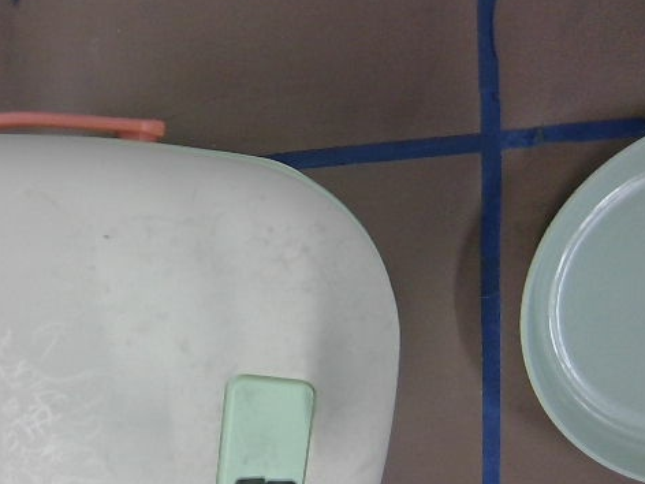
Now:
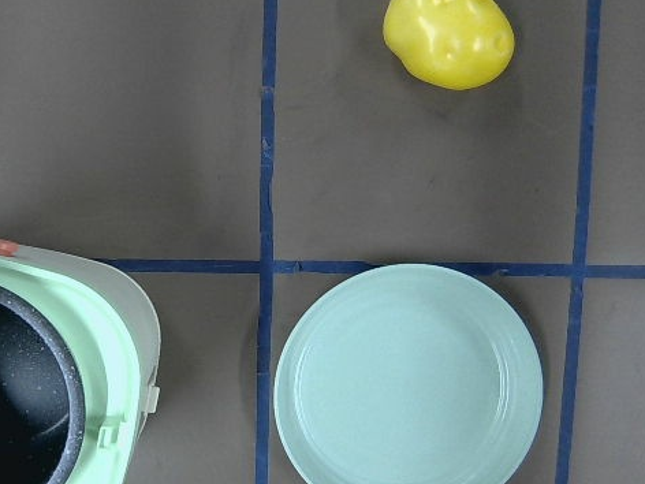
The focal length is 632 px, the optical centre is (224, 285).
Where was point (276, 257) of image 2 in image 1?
[505, 126]
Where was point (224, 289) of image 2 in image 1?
[429, 181]
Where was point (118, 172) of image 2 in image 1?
[262, 26]
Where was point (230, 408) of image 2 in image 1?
[443, 347]
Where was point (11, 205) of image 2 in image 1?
[116, 95]
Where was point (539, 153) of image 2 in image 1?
out of view
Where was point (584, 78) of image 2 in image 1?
out of view
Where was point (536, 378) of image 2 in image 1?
out of view
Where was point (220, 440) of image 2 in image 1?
[431, 392]
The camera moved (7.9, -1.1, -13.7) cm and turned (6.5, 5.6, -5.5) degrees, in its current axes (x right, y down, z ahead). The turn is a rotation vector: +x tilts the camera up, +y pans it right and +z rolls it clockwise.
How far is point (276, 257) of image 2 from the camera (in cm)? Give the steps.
Match in image 1: (505, 126)
Lens distortion: small
With the camera's turn undone = (505, 126) rotated by (-6.5, -5.6, 5.5) degrees = (439, 228)
Shift in x = 439 - 276 = 163 px
Pixels from centre = 439 - 224 = 215 px
Depth = (focal length × move right - pixels from centre × move ahead) / shift = (632 × 7.9 - 215 × (-13.7)) / 163 = (4992.8 - (-2945.5)) / 163 = 7938.3 / 163 = 48.7 cm
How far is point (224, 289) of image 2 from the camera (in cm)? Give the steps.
Match in image 1: (429, 181)
Lens distortion: small
With the camera's turn undone = (429, 181) rotated by (-6.5, -5.6, 5.5) degrees = (366, 272)
Shift in x = 366 - 224 = 142 px
Pixels from centre = 366 - 224 = 142 px
Depth = (focal length × move right - pixels from centre × move ahead) / shift = (632 × 7.9 - 142 × (-13.7)) / 142 = (4992.8 - (-1945.4)) / 142 = 6938.2 / 142 = 48.9 cm
